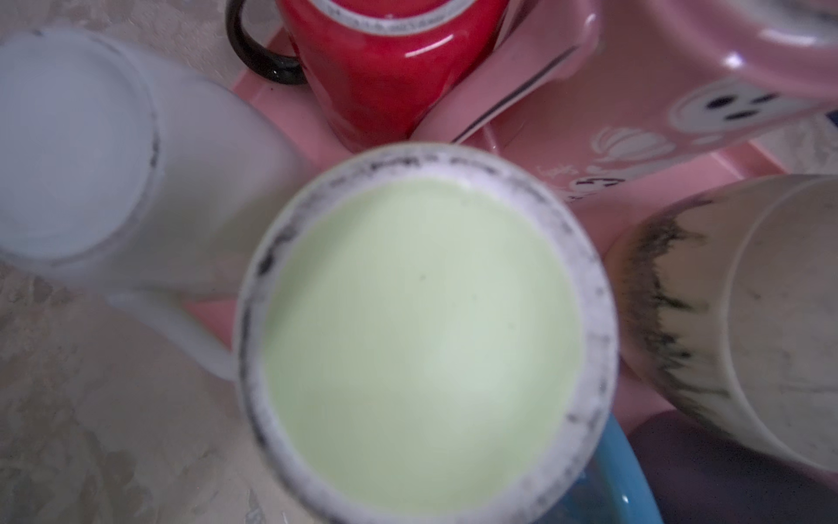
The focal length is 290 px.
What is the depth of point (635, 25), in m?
0.062
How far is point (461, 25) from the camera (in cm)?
8.6
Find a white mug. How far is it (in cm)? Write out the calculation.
Location: (149, 179)
Endpoints: (75, 285), (192, 71)
Span in the image = √((192 - 75)² + (285 - 71)²) = 244 px
True span ≈ 5.9 cm
Depth = focal length × true span / span in the image = 290 × 5.9 / 244 = 7.0 cm
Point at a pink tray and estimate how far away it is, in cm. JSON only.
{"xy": [324, 149], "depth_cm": 17.0}
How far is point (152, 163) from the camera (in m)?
0.066
